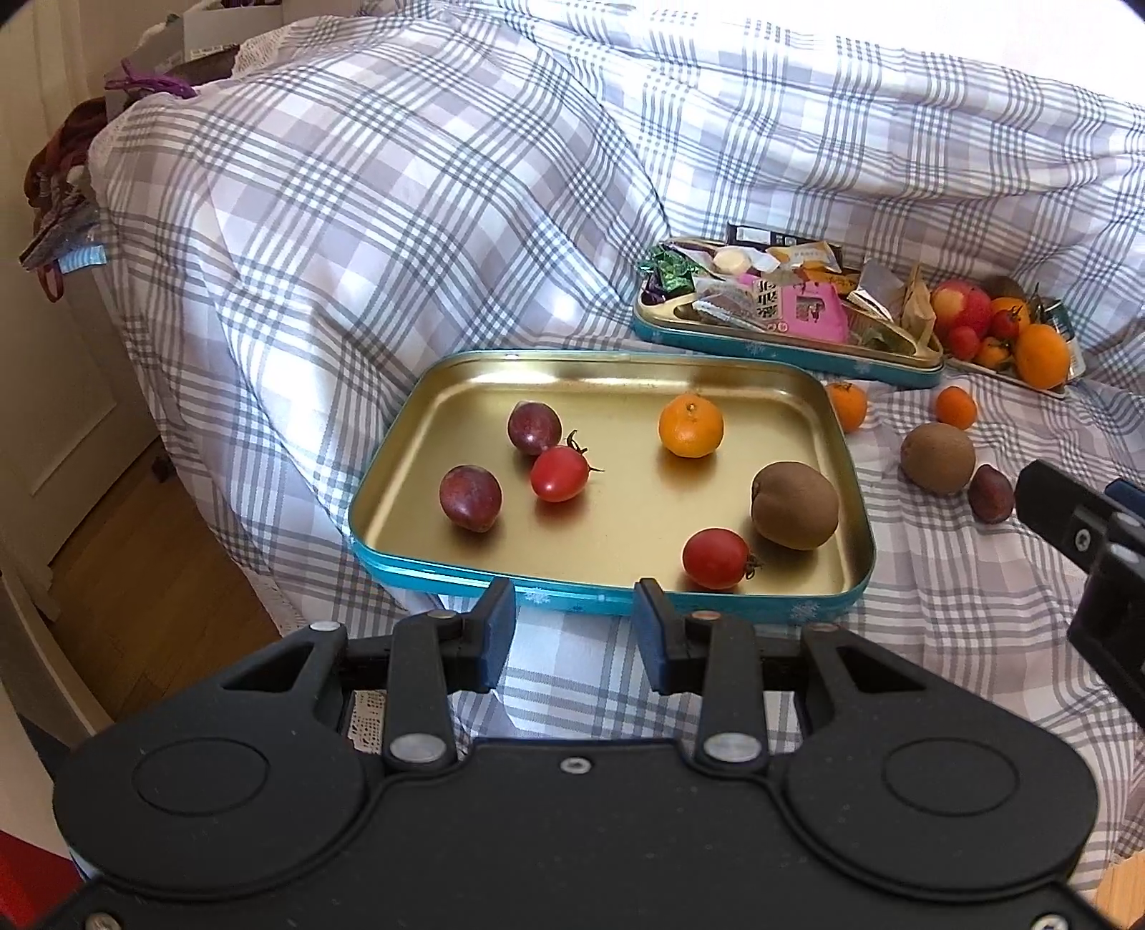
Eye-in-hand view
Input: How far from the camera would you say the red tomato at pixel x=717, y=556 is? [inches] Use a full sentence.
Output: The depth of the red tomato at pixel x=717, y=556 is 11 inches.
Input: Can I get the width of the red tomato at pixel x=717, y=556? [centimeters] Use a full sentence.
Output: A grasp on the red tomato at pixel x=717, y=556 requires a jaw opening of about 4 centimeters.
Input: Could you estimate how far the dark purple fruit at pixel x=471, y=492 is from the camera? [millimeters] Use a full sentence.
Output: In this image, the depth of the dark purple fruit at pixel x=471, y=492 is roughly 310 millimeters.
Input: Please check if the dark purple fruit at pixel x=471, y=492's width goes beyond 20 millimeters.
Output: Yes
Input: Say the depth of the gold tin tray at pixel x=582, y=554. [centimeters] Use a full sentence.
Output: The range from the camera to the gold tin tray at pixel x=582, y=554 is 31 centimeters.
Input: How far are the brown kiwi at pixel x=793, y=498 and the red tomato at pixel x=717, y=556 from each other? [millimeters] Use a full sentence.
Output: The brown kiwi at pixel x=793, y=498 and the red tomato at pixel x=717, y=556 sit about 55 millimeters from each other.
